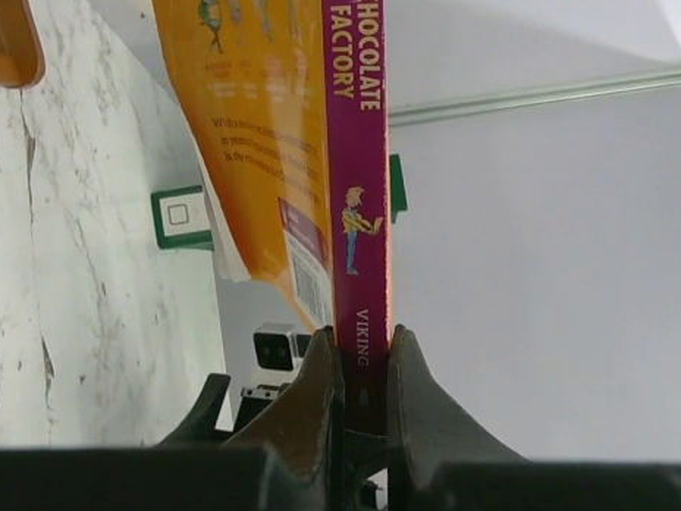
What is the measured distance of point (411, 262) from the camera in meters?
1.020

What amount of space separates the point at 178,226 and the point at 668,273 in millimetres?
826

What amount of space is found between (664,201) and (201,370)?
2.759ft

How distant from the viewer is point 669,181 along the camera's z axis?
3.298ft

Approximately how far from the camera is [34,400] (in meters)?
0.428

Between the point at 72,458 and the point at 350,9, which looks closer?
the point at 72,458

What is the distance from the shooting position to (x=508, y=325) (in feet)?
3.252

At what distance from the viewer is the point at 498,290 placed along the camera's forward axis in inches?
39.43

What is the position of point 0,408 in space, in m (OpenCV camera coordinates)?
(-0.225, 0.102, 0.391)

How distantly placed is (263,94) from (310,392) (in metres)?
0.088

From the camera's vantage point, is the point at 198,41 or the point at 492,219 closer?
the point at 198,41

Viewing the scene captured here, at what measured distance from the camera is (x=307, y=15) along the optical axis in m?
0.120

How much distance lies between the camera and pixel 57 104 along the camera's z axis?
53.8 cm

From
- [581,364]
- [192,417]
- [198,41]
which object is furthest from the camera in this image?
[581,364]

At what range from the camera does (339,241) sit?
0.116m

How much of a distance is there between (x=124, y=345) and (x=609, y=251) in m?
0.813

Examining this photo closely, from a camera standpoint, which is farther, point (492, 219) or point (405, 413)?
point (492, 219)

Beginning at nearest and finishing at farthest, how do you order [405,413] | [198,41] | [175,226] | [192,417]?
[405,413] → [198,41] → [192,417] → [175,226]

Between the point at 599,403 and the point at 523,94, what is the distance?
1.853 ft

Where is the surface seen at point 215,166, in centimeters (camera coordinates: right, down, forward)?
(-4.2, -3.0, 19.7)

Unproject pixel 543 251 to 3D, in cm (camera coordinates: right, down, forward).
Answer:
(36.2, -0.7, 100.5)

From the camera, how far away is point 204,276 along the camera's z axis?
0.918m

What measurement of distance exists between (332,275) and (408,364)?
24 millimetres
